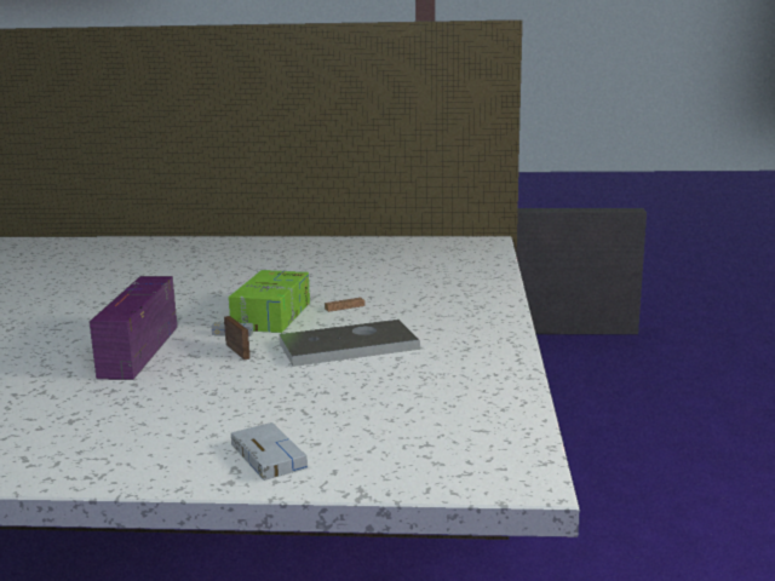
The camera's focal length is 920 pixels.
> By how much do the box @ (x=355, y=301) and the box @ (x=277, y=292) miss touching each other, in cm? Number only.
2.7
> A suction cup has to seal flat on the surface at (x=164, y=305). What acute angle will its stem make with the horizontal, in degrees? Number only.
0
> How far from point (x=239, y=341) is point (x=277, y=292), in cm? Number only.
11.9
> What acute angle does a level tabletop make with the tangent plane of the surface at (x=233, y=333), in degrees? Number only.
89
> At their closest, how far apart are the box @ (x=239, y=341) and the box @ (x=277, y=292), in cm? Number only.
4.8
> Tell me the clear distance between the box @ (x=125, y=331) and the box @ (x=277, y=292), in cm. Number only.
7.3
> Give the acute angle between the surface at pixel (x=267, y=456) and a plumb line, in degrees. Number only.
90
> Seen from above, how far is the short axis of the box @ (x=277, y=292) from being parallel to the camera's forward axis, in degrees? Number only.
77
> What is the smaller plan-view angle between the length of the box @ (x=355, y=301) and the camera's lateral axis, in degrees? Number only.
24
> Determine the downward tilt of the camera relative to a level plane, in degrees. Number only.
18
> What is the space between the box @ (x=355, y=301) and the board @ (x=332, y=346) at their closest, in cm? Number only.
9.4
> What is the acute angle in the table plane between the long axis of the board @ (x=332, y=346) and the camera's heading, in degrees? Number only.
73
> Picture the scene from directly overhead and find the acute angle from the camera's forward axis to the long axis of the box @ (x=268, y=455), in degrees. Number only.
29
